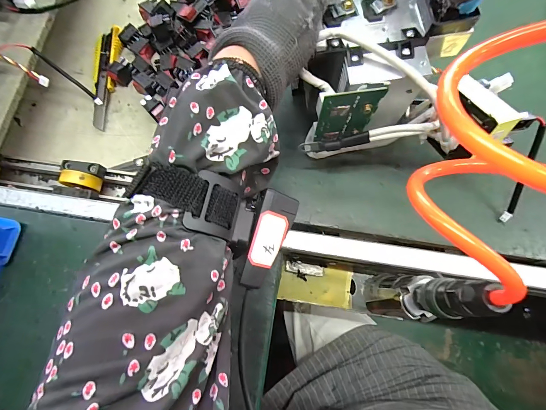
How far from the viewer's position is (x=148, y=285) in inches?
5.56

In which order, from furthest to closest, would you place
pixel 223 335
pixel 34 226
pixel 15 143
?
1. pixel 15 143
2. pixel 34 226
3. pixel 223 335

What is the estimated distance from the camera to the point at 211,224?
162 mm

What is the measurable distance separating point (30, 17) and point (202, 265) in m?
0.54

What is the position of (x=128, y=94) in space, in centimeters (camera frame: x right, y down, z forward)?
(-23.9, -18.4, 48.4)

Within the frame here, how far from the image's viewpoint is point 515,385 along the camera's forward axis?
922 mm

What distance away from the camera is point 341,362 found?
44.9 cm

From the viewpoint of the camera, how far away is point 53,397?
12.6 cm

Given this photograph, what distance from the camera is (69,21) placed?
51.0 cm

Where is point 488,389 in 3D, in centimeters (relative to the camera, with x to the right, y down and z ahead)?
(68.3, 58.4, 92.0)

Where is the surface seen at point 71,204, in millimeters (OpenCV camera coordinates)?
(-246, -1, 356)

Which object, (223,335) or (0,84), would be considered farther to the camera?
(0,84)

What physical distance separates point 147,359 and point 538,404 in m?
1.29

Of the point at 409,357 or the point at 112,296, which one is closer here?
the point at 112,296

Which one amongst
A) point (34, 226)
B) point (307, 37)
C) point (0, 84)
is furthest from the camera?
point (0, 84)

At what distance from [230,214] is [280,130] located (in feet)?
0.67

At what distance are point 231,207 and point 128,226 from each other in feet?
0.18

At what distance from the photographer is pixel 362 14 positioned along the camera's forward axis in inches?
8.99

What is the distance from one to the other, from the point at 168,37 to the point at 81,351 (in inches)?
18.94

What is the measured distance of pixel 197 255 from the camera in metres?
0.15

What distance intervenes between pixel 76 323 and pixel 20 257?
0.925ft

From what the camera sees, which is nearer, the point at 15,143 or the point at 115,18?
the point at 15,143

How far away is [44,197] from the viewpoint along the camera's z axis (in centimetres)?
35.0
